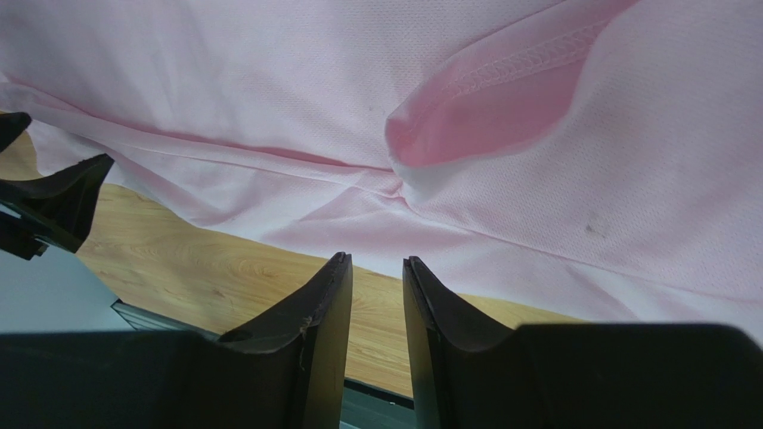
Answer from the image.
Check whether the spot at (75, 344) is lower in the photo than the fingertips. yes
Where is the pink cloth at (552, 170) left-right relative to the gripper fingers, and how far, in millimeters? 79 mm right
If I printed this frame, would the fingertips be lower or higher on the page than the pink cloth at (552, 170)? lower
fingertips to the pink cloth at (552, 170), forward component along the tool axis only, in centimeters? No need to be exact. about 4 cm
